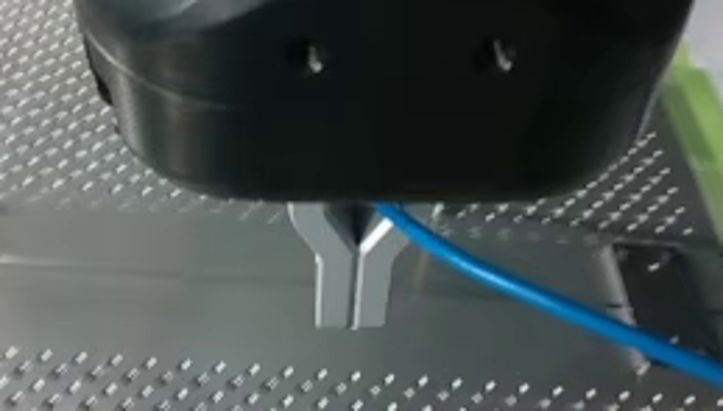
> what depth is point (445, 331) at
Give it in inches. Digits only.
20.7
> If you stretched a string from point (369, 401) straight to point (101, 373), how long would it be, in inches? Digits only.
6.1
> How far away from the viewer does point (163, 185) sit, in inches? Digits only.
22.8
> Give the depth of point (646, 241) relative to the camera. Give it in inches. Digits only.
23.9
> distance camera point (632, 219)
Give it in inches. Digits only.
24.4
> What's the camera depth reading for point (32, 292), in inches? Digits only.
19.7
